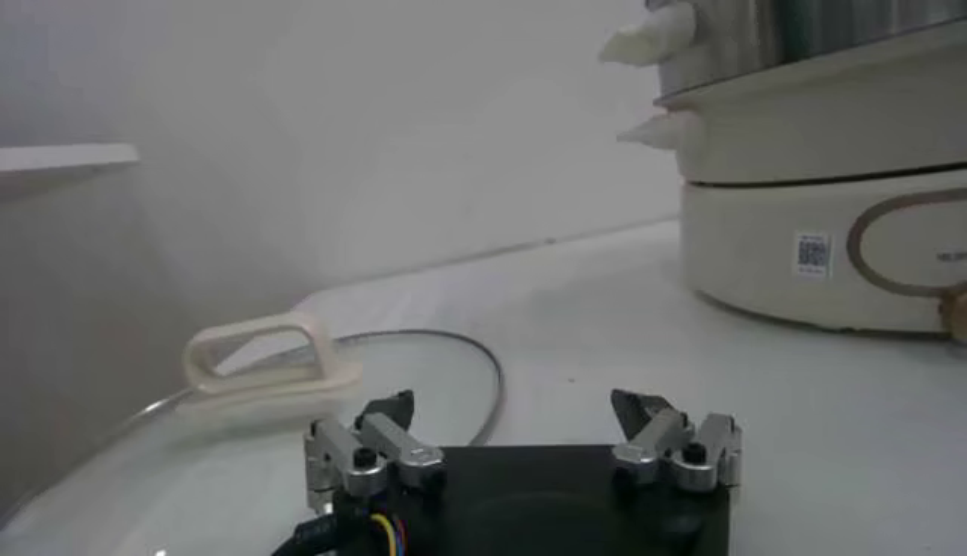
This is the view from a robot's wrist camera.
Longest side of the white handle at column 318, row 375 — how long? 8.7 centimetres
